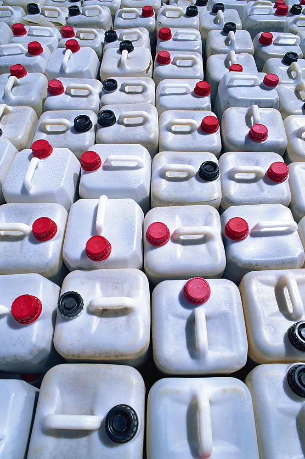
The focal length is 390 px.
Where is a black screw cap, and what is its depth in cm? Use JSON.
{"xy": [121, 423], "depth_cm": 79.9}
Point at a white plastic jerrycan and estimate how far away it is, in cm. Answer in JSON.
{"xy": [104, 316], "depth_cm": 91.8}
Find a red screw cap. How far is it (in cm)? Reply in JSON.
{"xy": [26, 309], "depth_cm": 89.4}
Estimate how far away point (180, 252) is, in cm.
101.9
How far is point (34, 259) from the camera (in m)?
1.01
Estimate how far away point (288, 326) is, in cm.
91.6
